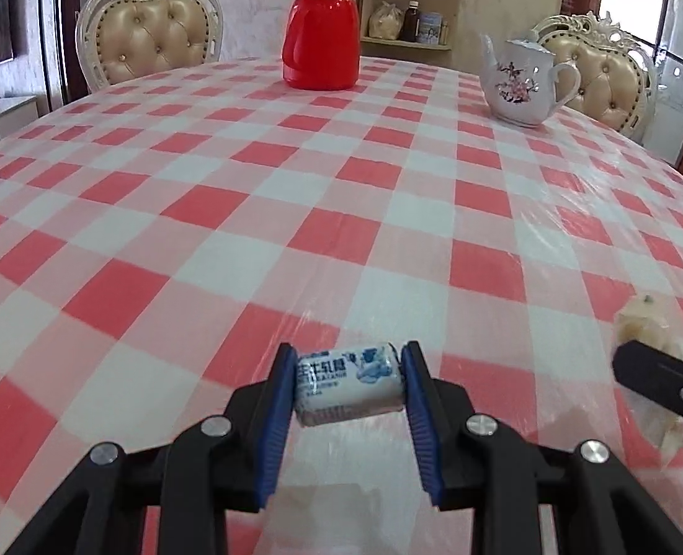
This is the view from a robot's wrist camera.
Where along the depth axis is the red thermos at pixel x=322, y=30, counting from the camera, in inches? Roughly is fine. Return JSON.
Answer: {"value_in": 21}
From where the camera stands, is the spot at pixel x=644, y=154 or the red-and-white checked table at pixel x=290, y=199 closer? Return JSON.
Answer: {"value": "red-and-white checked table at pixel x=290, y=199"}
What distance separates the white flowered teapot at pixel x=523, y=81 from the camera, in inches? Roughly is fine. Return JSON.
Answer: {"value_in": 20}
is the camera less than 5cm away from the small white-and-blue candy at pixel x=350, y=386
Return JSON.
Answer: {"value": false}
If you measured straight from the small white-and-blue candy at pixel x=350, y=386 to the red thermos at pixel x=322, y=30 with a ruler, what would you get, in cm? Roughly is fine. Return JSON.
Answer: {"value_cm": 61}
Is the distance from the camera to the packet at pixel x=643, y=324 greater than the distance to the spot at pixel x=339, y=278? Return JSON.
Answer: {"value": false}
